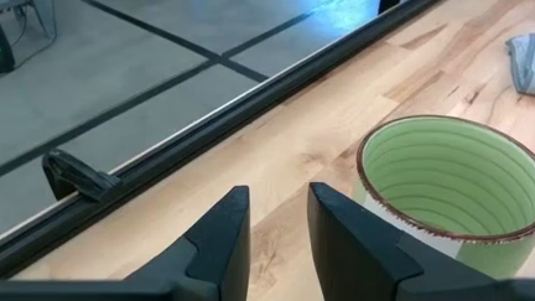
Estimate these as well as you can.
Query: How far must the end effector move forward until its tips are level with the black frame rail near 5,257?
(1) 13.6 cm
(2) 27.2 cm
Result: 1
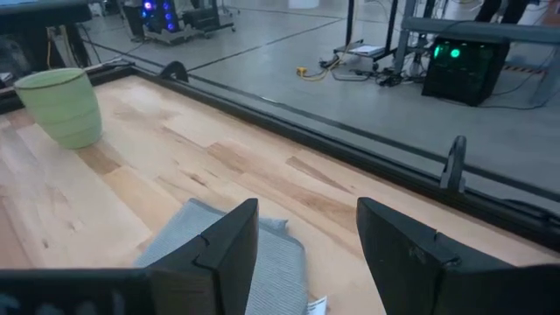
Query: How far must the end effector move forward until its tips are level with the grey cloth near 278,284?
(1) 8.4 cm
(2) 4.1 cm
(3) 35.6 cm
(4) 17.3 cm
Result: 1
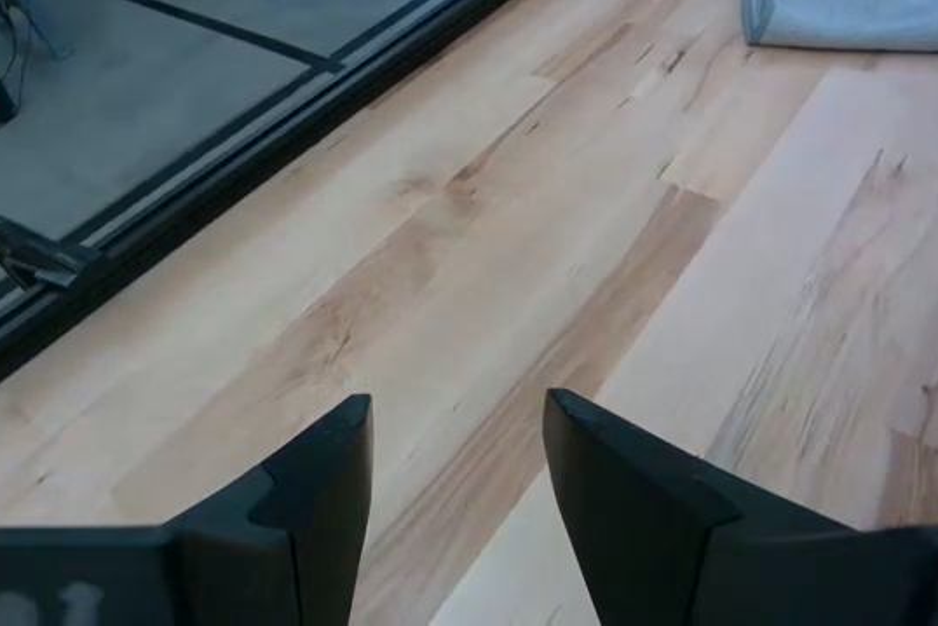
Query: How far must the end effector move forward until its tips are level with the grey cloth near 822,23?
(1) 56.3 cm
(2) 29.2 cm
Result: 2
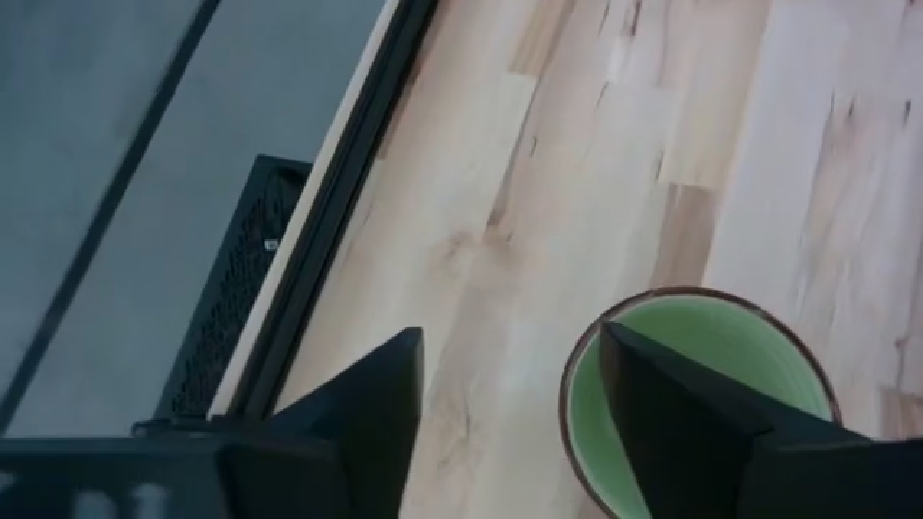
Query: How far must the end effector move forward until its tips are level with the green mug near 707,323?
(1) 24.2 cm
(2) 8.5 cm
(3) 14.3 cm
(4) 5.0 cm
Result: 4
